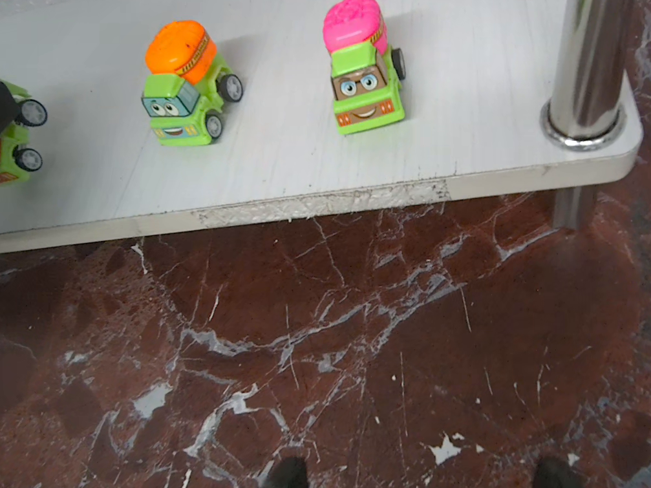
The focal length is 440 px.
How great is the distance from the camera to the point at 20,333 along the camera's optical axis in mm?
320

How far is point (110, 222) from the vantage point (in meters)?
0.233

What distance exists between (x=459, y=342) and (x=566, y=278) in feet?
0.195

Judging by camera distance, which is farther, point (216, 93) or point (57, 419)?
point (57, 419)

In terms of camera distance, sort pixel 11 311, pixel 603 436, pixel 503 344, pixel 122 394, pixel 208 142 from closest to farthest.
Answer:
pixel 603 436 < pixel 503 344 < pixel 208 142 < pixel 122 394 < pixel 11 311

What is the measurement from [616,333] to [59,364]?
0.304 meters

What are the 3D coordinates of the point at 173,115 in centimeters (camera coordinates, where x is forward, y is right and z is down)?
(21.6, -6.6, -5.5)

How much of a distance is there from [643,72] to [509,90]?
0.404ft

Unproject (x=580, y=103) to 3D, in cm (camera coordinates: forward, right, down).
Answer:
(13.6, 8.9, -4.6)

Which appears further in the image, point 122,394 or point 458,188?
point 122,394

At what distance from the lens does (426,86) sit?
192 mm

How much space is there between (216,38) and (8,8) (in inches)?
17.00

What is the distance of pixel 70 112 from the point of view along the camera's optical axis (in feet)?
0.958

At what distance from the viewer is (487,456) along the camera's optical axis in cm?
17.6

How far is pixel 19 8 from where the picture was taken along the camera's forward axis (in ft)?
1.856

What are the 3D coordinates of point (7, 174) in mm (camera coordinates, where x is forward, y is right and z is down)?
(254, -153, -34)

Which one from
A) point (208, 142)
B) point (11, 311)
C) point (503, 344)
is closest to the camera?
point (503, 344)

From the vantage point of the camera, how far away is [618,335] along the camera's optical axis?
172 millimetres

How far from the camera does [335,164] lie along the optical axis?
0.629 feet

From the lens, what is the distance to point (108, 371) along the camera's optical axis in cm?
27.7

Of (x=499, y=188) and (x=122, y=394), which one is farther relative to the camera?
(x=122, y=394)

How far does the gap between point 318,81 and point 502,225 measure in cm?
11.7
